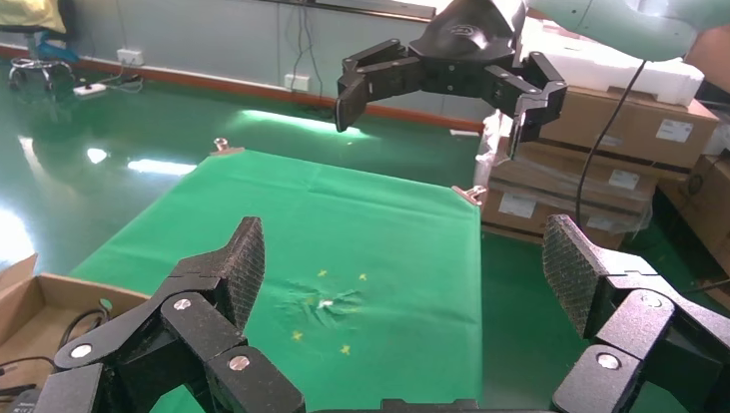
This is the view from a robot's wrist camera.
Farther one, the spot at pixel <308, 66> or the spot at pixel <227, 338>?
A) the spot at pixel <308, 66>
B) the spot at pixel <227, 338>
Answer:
A
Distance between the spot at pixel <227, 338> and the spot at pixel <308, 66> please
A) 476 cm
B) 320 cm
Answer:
B
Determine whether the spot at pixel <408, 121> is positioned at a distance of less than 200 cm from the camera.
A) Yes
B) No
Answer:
B
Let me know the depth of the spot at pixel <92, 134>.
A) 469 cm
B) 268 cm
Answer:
B
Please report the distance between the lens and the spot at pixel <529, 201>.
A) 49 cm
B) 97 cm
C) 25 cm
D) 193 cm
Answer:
D
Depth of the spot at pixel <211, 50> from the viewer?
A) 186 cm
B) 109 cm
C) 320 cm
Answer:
C
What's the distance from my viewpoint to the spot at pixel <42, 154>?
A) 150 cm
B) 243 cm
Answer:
B
